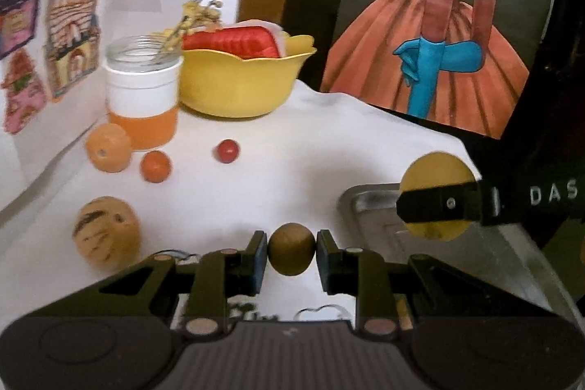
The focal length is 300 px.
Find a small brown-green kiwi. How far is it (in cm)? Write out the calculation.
Pixel: (292, 254)
Edge pixels: (291, 222), (291, 276)
Span in pixels = 276 - 222 = 54 px
Real span: about 2.8 cm
Distance from the camera = focal length * real span / span in pixels = 300 * 2.8 / 54 = 15.6 cm
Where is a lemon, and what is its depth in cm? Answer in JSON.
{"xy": [438, 176], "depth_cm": 16.7}
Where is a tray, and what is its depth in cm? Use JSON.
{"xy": [370, 204], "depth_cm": 28.6}
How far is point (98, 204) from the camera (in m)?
0.17
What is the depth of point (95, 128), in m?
0.25
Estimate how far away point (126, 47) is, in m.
0.26
